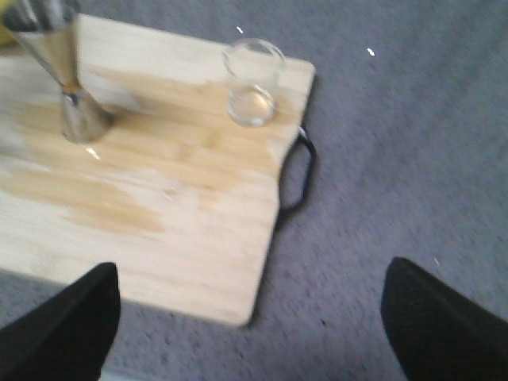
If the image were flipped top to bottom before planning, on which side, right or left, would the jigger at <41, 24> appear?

left

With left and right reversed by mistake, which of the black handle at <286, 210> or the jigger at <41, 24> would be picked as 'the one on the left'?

the black handle

